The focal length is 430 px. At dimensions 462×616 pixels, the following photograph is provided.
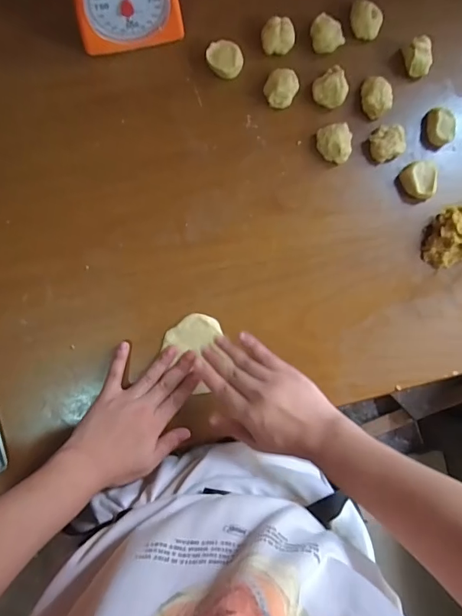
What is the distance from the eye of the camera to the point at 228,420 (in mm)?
470

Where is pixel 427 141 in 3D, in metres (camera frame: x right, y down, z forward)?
(0.260, -0.220, 0.570)

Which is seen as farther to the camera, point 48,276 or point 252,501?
point 48,276

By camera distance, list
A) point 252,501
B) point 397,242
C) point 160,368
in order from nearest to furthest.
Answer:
point 252,501 < point 160,368 < point 397,242

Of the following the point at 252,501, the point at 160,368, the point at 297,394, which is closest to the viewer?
the point at 252,501

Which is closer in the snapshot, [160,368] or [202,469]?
[202,469]

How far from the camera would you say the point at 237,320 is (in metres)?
0.535

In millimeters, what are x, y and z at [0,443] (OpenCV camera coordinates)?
(-265, 155, 494)

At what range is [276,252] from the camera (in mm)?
543

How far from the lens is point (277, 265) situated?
0.541 metres

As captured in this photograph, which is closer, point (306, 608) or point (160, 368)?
point (306, 608)

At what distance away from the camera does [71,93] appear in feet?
1.729

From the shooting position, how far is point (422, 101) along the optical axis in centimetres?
57.2

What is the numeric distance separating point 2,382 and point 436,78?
2.203 feet

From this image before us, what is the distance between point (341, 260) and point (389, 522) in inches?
12.19

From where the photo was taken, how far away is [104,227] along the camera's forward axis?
0.521 m

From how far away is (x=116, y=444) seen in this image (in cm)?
44.6

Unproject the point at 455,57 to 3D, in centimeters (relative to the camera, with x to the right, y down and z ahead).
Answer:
(30.4, -33.9, 58.2)

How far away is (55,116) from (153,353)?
0.311 metres

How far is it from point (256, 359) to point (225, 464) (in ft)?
0.386

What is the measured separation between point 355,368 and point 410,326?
0.090m

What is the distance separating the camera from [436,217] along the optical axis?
56.2cm

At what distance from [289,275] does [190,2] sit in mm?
362
